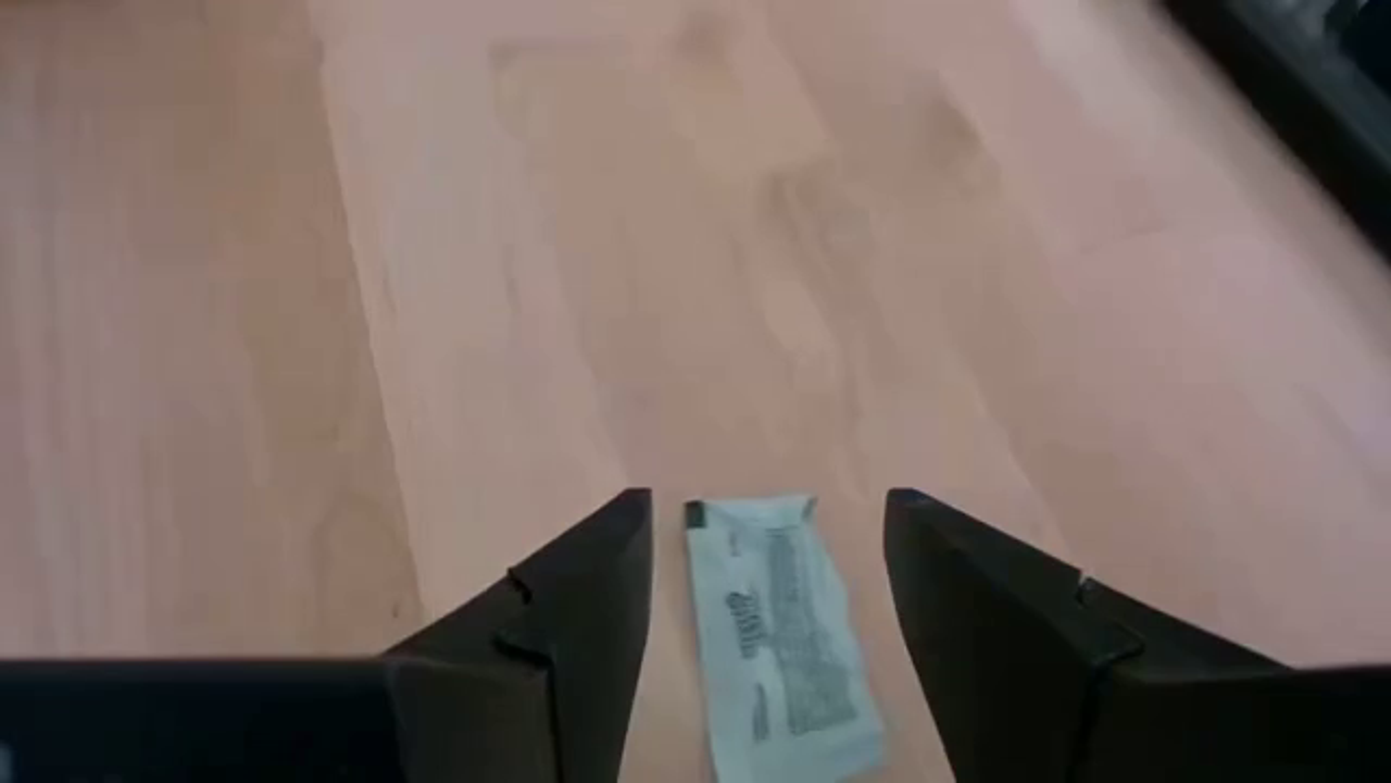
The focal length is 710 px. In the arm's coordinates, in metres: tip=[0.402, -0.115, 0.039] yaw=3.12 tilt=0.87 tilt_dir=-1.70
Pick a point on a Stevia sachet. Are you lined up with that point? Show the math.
Stevia sachet: pixel (779, 625)
Going straight down, the gripper lands at: (722, 591)
Offset right in the picture: about 0.012 m
Offset up in the picture: about -0.007 m
Picture right, in the arm's axes = (cos(yaw), sin(yaw)) = (cos(3.12), sin(3.12)) = (-1.000, 0.022)
Picture up, in the arm's axes = (-sin(yaw), cos(yaw)) = (-0.022, -1.000)
Move = offset right * picture right + offset up * picture up = 0.012 * (-1.000, 0.022) + (-0.007) * (-0.022, -1.000) = (-0.012, 0.007) m
Goal = tip + move = (0.402, -0.115) + (-0.012, 0.007) = (0.390, -0.108) m
Length of the move = sqrt((-0.012)^2 + 0.007^2) = 0.014 m
Lined up (within 0.02 m)? 0.014 < 0.02, so yes
